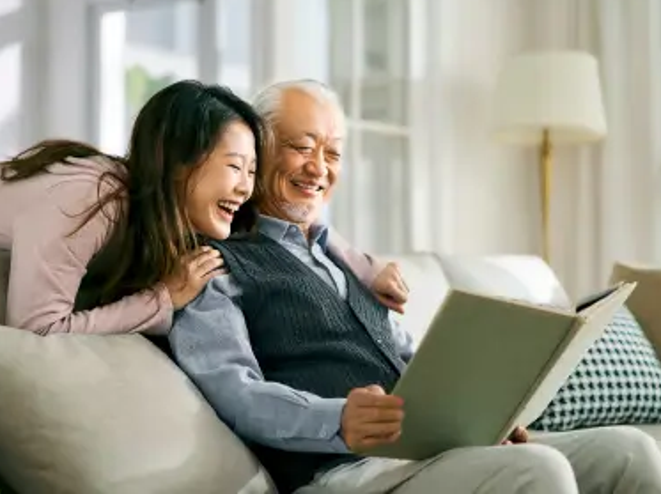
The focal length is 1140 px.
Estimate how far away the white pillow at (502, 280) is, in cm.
287.5
